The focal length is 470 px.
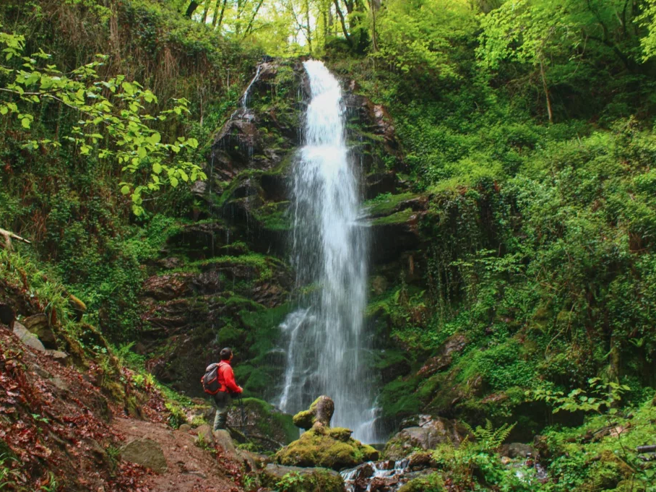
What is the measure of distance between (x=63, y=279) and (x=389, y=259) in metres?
8.02

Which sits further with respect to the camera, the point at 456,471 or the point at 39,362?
the point at 456,471

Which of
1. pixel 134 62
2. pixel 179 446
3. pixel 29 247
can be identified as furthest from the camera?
pixel 134 62

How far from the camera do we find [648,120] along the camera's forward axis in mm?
14428

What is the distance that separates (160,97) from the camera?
16010 millimetres

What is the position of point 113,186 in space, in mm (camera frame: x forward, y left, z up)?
(13333, 6145, 1693)

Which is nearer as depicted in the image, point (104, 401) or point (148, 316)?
point (104, 401)

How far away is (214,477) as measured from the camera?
476 centimetres

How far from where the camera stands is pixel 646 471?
4.29 m

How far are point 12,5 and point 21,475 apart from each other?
15662mm

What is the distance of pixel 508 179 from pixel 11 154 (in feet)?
41.7

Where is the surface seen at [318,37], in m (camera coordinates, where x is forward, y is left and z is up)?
(26.06, 0.55, 11.51)

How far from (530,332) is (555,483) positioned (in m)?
4.40

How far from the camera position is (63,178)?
12.2 m

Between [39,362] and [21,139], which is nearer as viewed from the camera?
[39,362]

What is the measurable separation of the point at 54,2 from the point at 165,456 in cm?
1505

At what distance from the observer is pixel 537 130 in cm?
1556

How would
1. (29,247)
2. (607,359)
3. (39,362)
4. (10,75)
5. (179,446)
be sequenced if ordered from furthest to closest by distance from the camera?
(10,75)
(29,247)
(607,359)
(179,446)
(39,362)

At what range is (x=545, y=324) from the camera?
905 centimetres

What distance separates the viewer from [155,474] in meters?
4.14

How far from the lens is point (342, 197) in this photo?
45.6 feet

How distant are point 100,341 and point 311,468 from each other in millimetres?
3259

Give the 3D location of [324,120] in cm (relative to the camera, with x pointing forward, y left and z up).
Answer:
(1593, 12, 424)
